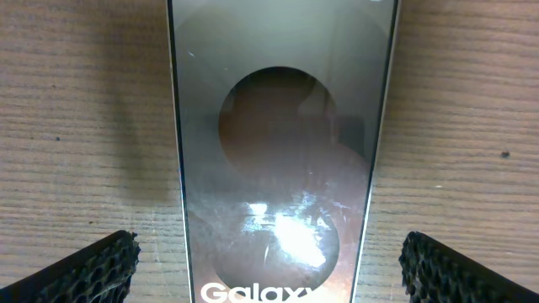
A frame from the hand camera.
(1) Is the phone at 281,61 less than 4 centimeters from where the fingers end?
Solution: no
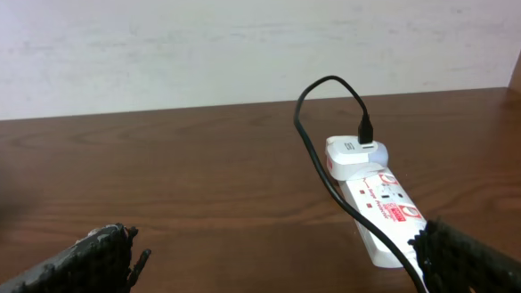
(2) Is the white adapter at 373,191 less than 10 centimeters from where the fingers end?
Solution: no
